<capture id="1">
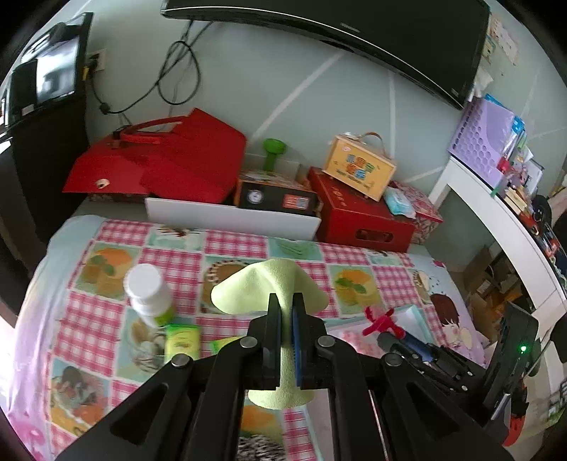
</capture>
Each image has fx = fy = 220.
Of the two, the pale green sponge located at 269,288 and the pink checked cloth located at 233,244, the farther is the pink checked cloth.
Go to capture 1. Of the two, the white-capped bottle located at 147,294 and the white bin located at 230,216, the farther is the white bin.
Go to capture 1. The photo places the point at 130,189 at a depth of 41 cm.
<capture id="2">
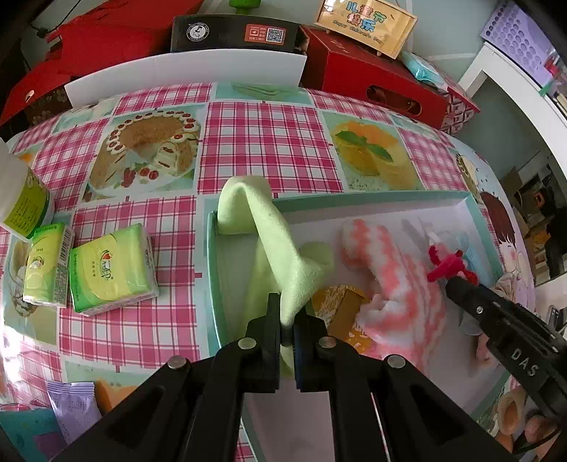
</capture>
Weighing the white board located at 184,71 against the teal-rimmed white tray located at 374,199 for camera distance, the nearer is the teal-rimmed white tray.
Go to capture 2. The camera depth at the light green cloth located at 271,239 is 9 cm.
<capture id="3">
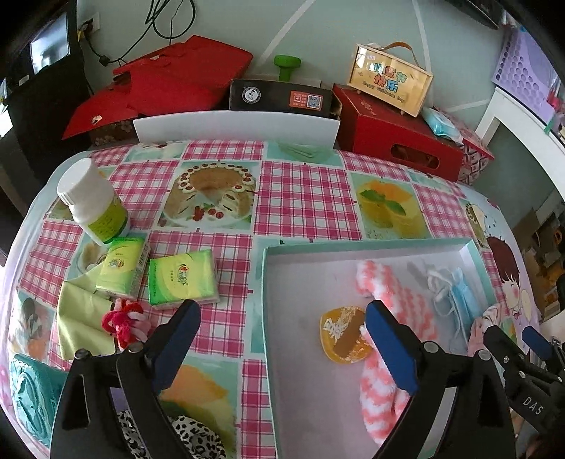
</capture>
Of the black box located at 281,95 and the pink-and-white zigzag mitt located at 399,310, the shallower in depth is the pink-and-white zigzag mitt.
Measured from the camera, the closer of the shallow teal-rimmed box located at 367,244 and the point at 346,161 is the shallow teal-rimmed box located at 367,244.
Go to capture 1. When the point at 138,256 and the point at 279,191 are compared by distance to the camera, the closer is the point at 138,256.
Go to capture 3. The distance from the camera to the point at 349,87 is 48 cm.
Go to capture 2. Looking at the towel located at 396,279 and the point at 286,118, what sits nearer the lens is the towel located at 396,279.
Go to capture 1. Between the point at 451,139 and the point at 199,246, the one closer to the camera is the point at 199,246.
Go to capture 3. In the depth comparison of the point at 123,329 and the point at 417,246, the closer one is the point at 123,329.
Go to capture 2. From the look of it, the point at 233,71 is 26 cm from the camera.
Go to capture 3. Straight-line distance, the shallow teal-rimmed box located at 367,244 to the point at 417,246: 7 cm.
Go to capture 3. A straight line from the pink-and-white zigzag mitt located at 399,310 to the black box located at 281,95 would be 36 cm long.
